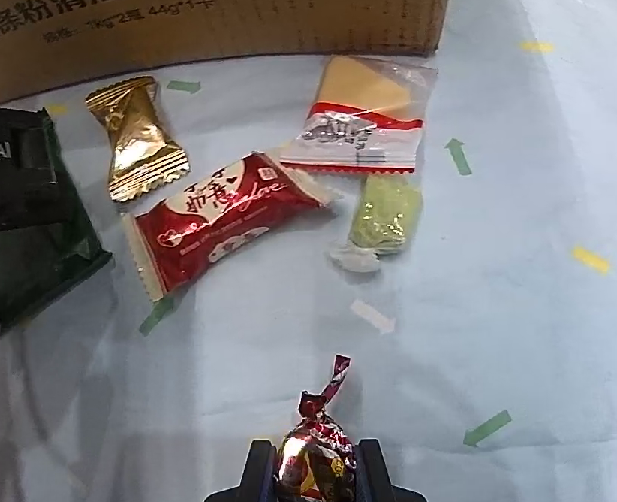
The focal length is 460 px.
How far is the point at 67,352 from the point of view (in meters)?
0.147

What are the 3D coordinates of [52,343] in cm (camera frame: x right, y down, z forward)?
(-9.4, 3.0, 14.9)

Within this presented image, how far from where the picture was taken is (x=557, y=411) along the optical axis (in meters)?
0.122

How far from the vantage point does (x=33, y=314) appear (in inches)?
6.04

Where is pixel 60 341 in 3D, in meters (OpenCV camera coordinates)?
(-0.090, 0.030, 0.149)

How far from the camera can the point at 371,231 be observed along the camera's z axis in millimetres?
141

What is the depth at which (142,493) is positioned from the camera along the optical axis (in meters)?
0.129

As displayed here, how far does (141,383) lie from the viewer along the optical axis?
140 millimetres

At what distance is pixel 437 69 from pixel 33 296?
0.171m

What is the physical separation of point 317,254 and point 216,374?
0.049 m

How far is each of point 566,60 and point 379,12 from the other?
0.275ft

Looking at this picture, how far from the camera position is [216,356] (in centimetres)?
14.0

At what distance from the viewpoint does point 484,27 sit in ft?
0.561

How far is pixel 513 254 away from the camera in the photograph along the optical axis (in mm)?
139

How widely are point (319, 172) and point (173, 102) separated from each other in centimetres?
7.0

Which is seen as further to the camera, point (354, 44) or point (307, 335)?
point (354, 44)

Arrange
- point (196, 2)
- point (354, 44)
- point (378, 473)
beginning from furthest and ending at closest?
point (354, 44), point (196, 2), point (378, 473)

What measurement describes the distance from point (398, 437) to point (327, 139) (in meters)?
0.096

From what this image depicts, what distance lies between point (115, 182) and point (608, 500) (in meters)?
0.201

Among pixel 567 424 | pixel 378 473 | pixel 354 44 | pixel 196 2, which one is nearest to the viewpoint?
pixel 378 473

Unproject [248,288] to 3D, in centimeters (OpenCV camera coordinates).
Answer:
(-1.9, 1.2, 14.6)

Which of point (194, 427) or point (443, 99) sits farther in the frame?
point (443, 99)

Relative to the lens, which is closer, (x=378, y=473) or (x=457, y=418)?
(x=378, y=473)
